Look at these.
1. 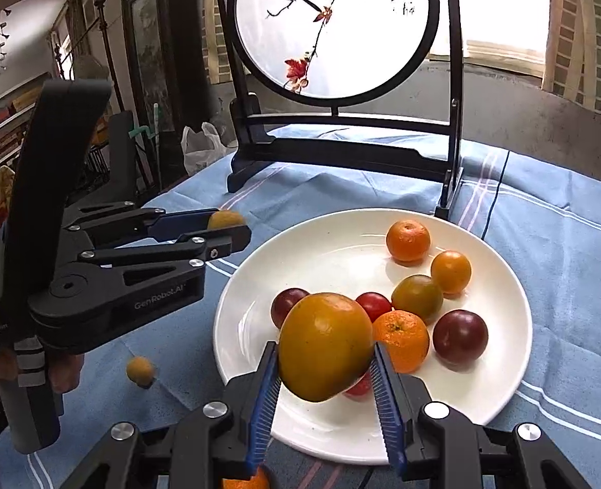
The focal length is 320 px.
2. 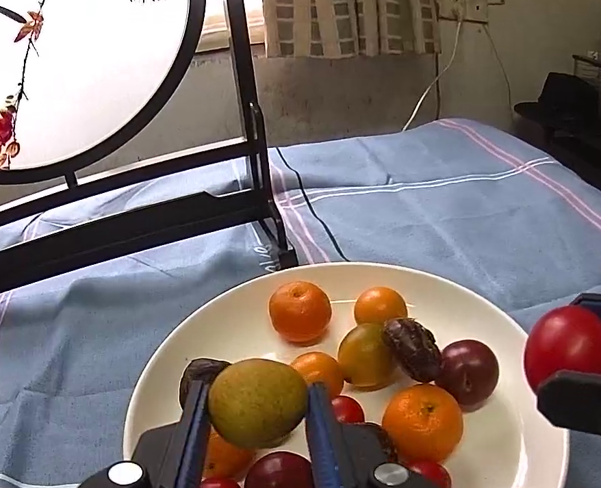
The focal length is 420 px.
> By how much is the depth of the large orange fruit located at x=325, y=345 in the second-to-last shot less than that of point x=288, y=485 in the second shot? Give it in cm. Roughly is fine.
7 centimetres.
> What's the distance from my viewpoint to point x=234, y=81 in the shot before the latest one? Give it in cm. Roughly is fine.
47 centimetres.
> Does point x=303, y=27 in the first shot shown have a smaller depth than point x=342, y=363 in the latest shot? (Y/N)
N.
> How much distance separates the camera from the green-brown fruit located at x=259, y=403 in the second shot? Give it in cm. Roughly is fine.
10 centimetres.
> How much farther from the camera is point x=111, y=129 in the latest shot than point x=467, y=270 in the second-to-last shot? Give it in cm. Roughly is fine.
9 centimetres.
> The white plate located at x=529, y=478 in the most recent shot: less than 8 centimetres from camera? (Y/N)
N.
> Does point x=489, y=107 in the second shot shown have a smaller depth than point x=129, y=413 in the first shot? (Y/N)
N.
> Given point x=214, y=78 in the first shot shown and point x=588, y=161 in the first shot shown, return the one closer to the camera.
Point x=588, y=161 in the first shot shown.
